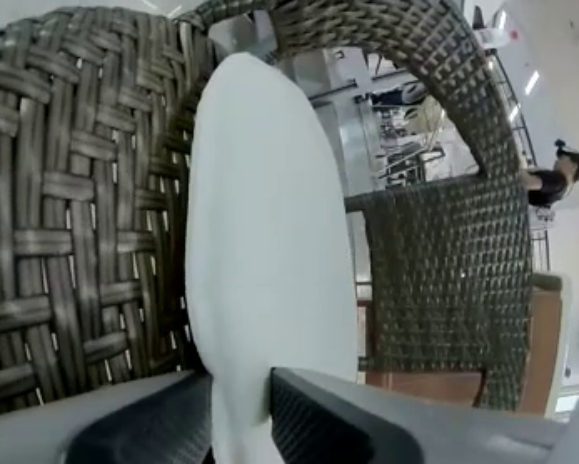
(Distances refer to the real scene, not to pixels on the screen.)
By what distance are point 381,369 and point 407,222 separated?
216 millimetres

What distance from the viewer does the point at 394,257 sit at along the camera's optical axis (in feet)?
1.142

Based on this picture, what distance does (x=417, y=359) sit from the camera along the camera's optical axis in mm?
335

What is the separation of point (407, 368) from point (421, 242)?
18.3cm

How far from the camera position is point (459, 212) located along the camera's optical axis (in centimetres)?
33.5

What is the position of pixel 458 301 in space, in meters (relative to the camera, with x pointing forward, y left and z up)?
(0.337, -0.249, -0.097)

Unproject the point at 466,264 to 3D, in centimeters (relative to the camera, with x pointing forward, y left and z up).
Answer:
(33.8, -25.9, -4.4)

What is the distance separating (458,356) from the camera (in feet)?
1.065

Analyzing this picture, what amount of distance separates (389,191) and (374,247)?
82mm

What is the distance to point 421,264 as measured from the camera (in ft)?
1.130

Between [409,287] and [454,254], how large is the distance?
8.2 centimetres

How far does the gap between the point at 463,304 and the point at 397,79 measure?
0.783 metres

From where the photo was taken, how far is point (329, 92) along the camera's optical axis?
35.36 inches

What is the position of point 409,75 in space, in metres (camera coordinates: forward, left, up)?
(0.768, -0.418, 0.525)

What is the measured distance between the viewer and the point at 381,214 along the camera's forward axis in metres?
0.349

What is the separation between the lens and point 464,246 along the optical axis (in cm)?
33.8

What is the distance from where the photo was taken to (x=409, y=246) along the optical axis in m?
0.346
